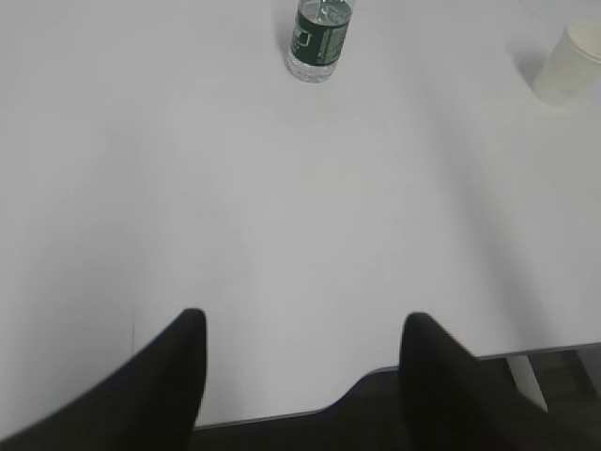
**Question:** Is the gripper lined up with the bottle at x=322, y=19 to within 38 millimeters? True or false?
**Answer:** False

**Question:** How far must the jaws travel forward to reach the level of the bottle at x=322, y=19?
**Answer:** 41.7 centimeters

